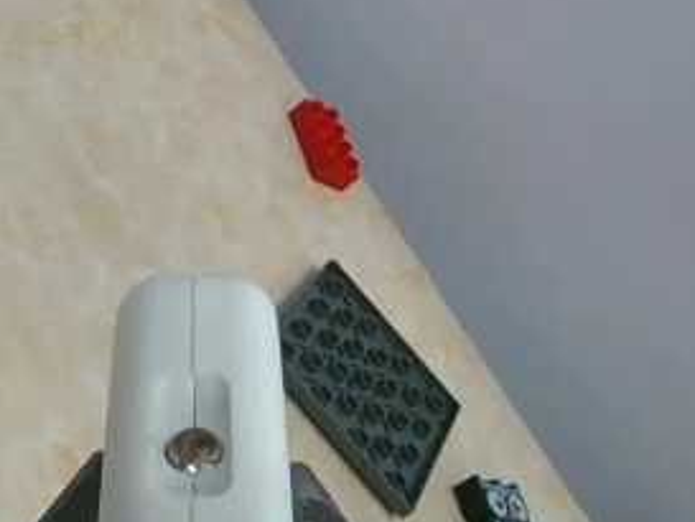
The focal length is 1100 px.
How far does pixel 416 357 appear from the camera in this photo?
716 millimetres

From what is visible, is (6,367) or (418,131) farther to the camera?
(418,131)

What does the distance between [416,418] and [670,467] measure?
0.831ft

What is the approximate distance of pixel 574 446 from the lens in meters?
0.86

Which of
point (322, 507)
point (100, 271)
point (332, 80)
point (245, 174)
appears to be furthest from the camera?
point (332, 80)

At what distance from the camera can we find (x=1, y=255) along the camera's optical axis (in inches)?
19.51

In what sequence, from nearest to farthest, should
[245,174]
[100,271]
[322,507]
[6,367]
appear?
[322,507] → [6,367] → [100,271] → [245,174]

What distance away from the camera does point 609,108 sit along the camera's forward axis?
2.706ft

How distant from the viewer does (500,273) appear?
873mm

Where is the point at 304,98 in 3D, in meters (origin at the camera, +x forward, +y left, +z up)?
(0.858, 0.036, 0.124)

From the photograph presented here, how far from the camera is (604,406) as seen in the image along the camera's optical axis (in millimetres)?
847

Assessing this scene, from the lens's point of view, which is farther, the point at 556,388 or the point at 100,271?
the point at 556,388

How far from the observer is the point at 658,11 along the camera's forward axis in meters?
0.81

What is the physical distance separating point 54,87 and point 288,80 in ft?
0.91

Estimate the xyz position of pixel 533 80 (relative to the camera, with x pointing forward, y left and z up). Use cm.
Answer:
(84.9, -13.3, 13.2)

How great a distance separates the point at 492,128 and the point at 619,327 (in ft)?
0.58

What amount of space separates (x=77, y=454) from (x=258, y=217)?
10.51 inches

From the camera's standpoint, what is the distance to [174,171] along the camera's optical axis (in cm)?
65.1

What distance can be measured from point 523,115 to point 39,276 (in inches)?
17.95

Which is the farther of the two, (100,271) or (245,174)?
(245,174)

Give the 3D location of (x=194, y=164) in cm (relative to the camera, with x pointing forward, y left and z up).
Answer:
(67.3, 9.5, 5.9)

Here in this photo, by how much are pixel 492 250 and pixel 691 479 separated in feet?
0.72

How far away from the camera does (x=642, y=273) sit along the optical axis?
825 mm
